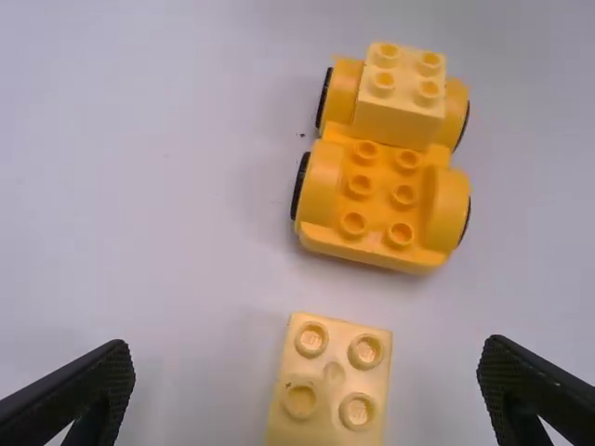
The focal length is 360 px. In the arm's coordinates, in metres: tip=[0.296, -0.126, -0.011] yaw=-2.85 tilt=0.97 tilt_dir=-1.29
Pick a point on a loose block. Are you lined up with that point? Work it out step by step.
Loose block: pixel (333, 373)
Where the gripper would land if it went straight down: (306, 364)
Error right in the image ~ 0.008 m
Error up in the image ~ -0.002 m
Image right, in the arm's axes = (cos(yaw), sin(yaw)) = (cos(-2.85), sin(-2.85)) = (-0.958, -0.287)
Image up, in the arm's axes = (-sin(yaw), cos(yaw)) = (0.287, -0.958)
Move = error right * image right + error up * image up = 0.008 * (-0.958, -0.287) + (-0.002) * (0.287, -0.958) = (-0.008, 0.000) m
Goal = tip + move = (0.296, -0.126) + (-0.008, 0.000) = (0.288, -0.126) m
Length of the move = sqrt((-0.008)**2 + 0.000**2) = 0.008 m
Lined up (within 0.02 m)? 0.008 < 0.02, so yes
